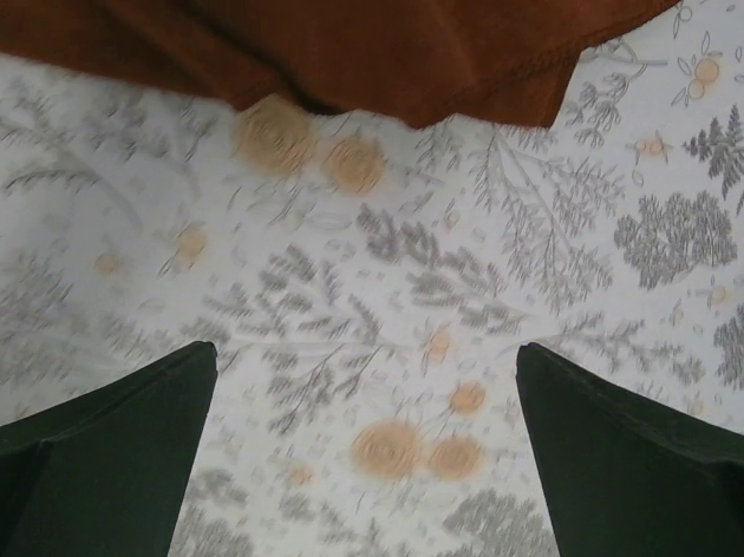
Where is the rust-brown towel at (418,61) left-right relative to the gripper fingers, and how far (centimeters)? A rough figure will do. Don't use digits.
right by two centimetres
How far ahead of your fingertips is the rust-brown towel, counting only the way the gripper faces (centimeters)? A rough figure will do. Don't use digits.
thirteen centimetres
